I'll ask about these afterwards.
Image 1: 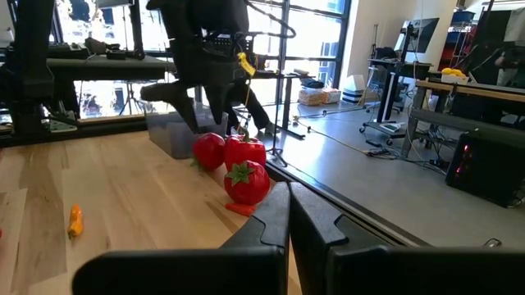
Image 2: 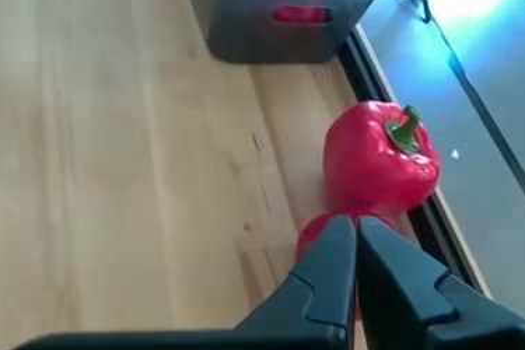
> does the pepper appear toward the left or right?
right
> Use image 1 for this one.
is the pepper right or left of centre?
left
